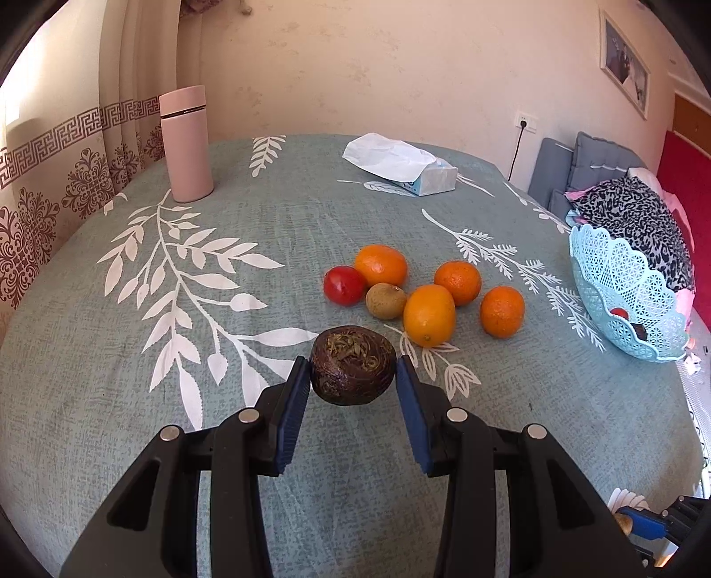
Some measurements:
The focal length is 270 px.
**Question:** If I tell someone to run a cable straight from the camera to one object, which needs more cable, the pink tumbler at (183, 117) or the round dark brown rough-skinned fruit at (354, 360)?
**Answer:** The pink tumbler

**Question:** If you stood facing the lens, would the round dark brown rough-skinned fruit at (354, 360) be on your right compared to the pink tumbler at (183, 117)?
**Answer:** No

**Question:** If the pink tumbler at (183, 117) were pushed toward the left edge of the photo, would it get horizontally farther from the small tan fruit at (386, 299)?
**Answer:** Yes

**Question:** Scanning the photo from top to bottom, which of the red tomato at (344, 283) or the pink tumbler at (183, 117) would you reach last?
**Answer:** The red tomato

